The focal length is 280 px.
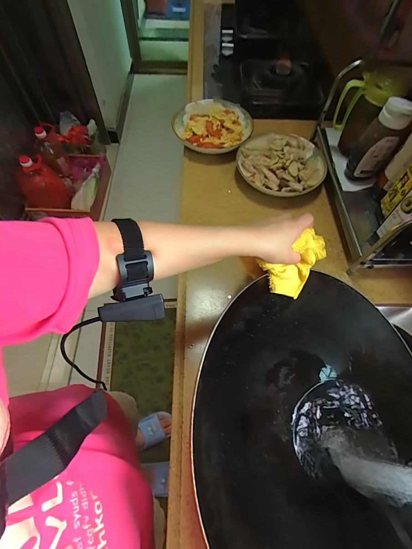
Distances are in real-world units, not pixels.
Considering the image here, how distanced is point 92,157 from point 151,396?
132.3 cm

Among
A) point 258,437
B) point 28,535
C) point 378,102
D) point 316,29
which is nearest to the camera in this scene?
point 28,535

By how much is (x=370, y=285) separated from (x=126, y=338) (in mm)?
1016

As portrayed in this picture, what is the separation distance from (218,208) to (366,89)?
0.370 m

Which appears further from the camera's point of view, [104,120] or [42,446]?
[104,120]

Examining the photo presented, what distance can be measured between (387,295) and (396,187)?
201 millimetres

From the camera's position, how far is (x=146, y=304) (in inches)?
12.25

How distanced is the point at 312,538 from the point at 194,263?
40.5 cm

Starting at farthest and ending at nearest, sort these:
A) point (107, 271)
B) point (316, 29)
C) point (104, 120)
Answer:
1. point (104, 120)
2. point (316, 29)
3. point (107, 271)

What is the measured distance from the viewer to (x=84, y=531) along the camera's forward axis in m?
0.239

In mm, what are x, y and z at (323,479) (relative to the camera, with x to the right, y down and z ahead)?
(192, 334, 457)

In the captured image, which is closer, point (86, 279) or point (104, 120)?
point (86, 279)

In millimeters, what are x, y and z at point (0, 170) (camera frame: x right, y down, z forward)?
(-985, -496, 1344)

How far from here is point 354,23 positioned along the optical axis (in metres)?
1.010

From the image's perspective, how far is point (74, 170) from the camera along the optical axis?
1629 mm

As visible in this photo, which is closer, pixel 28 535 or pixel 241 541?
pixel 28 535

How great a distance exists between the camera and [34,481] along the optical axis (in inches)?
7.51

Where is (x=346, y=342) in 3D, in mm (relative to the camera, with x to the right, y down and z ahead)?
(263, 127, 526)

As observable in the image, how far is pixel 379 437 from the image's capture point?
0.477 metres

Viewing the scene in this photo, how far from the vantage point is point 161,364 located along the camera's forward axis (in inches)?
47.43

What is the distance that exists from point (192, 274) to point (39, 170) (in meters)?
1.219

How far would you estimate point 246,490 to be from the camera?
372 millimetres

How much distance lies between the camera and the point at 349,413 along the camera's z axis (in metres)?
0.500
